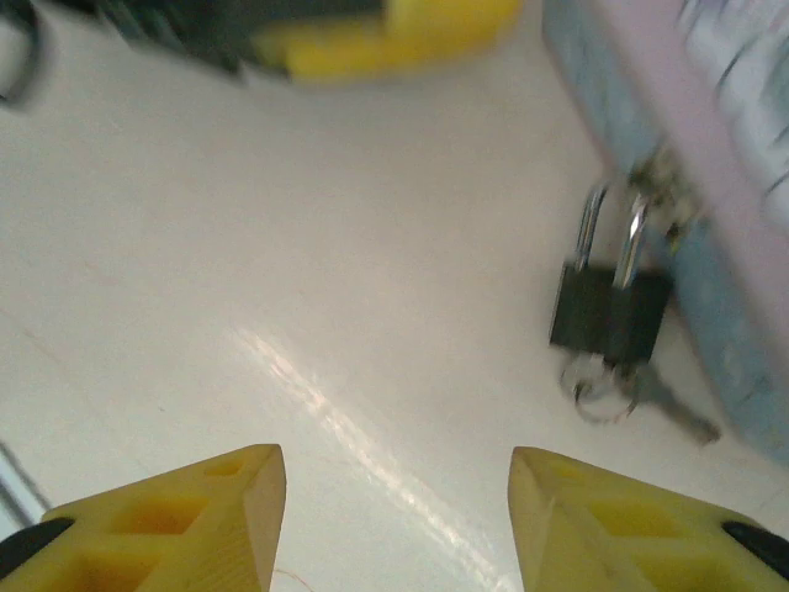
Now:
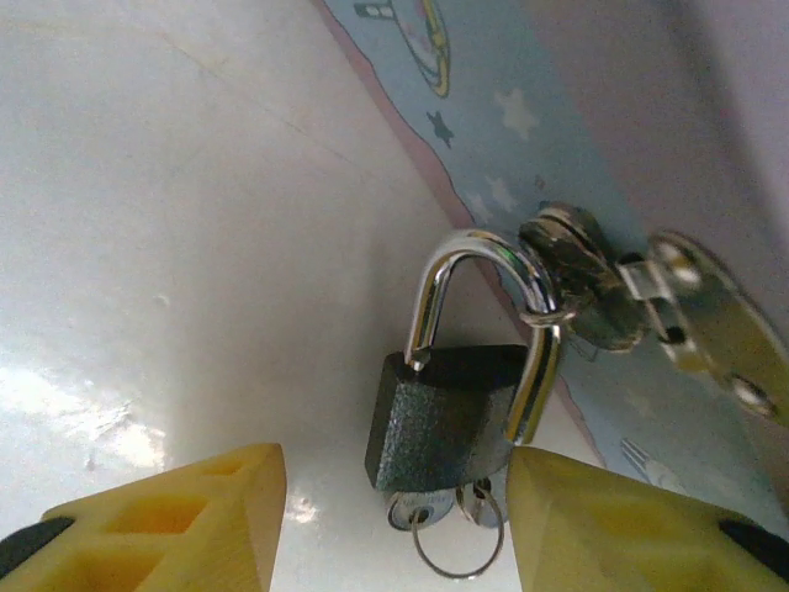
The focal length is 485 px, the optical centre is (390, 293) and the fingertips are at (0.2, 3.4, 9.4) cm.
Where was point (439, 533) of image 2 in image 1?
[595, 397]
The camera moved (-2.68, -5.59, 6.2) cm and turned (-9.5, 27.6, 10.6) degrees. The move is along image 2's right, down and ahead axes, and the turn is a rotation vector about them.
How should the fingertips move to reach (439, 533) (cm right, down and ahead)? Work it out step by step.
In image 1: (595, 397)
Lens distortion: small
Without the rotation = (595, 397) rotated by (9.5, -27.6, -10.6) degrees = (356, 294)
Parallax in y = 294 - 533 = -239 px
Pixels from centre = 294 - 293 = 1 px
Depth = (focal length * move down - pixels from centre * move ahead) / parallax = (485 * (-5.59) - 1 * 6.2) / (-239) = (-2711.15 - 6.2) / (-239) = -2717.35 / (-239) = 11.4 cm
Right of the camera = (x - centre x) * depth / focal length = (439 - 390) * 11.4 / 485 = 1.2 cm
Down from the camera = (y - centre y) * depth / focal length = (533 - 293) * 11.4 / 485 = 5.6 cm
From the fingertips = (right, down, depth) - fingertips = (1.2, 5.6, 11.4) - (0.2, 3.4, 9.4) = (1.0, 2.2, 2.0) cm
Would the fingertips close on that exact spot? no
